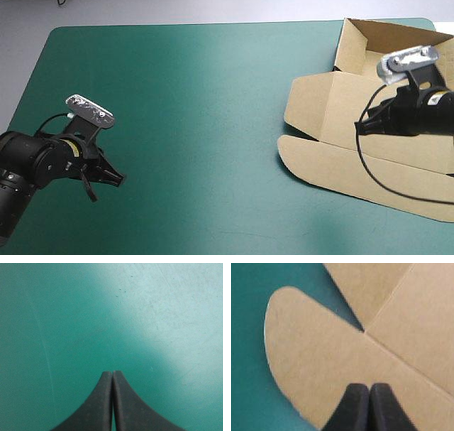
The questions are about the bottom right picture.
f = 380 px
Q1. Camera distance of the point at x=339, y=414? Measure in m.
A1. 0.099 m

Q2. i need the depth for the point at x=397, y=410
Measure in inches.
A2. 4.0 in

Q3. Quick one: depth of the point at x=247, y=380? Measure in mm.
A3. 373 mm

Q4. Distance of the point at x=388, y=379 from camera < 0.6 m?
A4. Yes

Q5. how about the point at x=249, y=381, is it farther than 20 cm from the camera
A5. Yes

